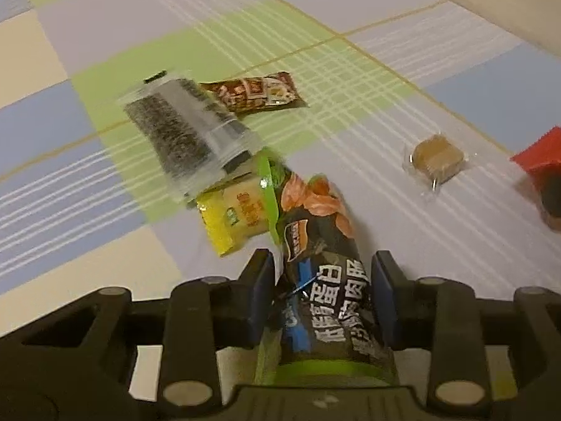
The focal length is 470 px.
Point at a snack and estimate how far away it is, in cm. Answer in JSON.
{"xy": [234, 215], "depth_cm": 20.0}
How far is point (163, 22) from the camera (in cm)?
33.5
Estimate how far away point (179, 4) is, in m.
0.356
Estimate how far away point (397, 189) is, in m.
0.225
